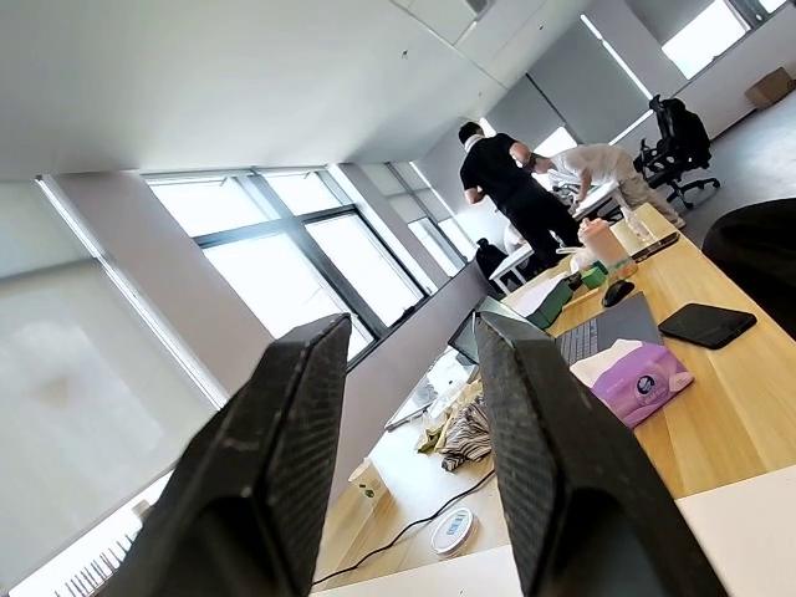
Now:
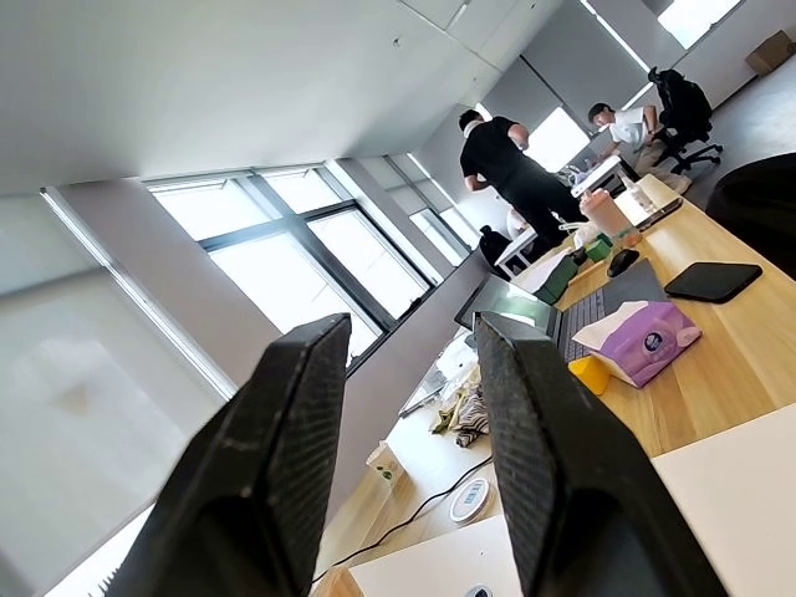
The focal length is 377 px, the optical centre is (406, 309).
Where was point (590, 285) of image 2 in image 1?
[584, 313]
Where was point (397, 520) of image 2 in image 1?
[376, 544]
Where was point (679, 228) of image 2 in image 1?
[675, 264]
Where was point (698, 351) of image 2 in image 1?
[689, 397]
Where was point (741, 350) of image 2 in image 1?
[733, 401]
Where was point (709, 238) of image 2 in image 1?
[704, 278]
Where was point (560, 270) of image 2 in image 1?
[555, 295]
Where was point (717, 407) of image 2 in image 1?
[706, 460]
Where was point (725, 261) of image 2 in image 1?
[720, 306]
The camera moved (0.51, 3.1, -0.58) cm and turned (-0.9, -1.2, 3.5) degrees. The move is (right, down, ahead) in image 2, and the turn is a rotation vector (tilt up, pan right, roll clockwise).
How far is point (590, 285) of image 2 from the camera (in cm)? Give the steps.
In image 1: (584, 313)
Lens distortion: small
Corrected for the turn = (584, 313) rotated by (0.9, 1.2, -3.5) degrees = (594, 296)
Disparity in y = 296 - 285 = 11 px
Pixels from centre = 296 - 309 = -13 px
Depth = (focal length · move down - pixels from centre · move ahead) / disparity = (377 · 3.1 - (-13) · (-0.58)) / 11 = (1168.7 - 7.54) / 11 = 1161.16 / 11 = 105.6 cm
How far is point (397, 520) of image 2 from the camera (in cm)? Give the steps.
In image 1: (376, 544)
Lens distortion: small
Corrected for the turn = (376, 544) rotated by (0.9, 1.2, -3.5) degrees = (398, 537)
Disparity in y = 537 - 520 = 17 px
Pixels from centre = 537 - 309 = 228 px
Depth = (focal length · move down - pixels from centre · move ahead) / disparity = (377 · 3.1 - 228 · (-0.58)) / 17 = (1168.7 - (-132.24)) / 17 = 1300.94 / 17 = 76.5 cm
